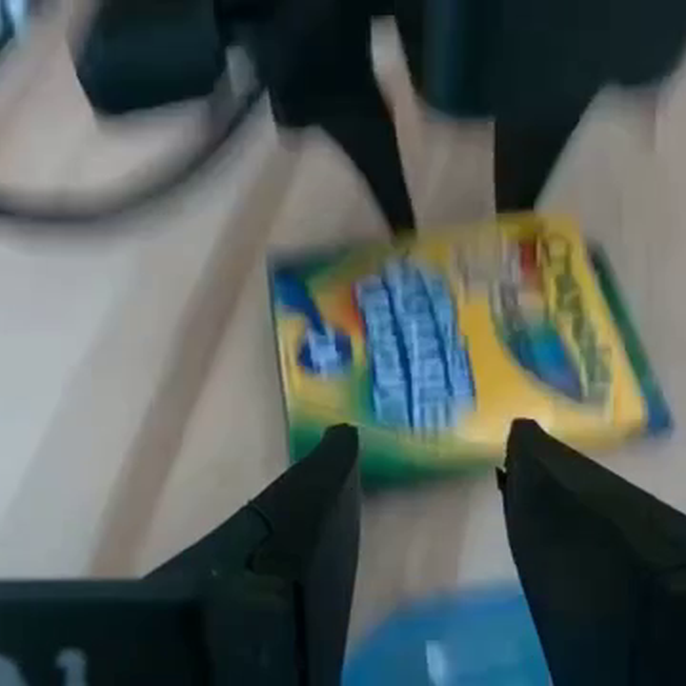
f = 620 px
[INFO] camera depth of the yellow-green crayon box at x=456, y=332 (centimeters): 16.7
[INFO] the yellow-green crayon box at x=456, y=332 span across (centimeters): 6.8
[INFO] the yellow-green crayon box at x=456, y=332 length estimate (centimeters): 9.6
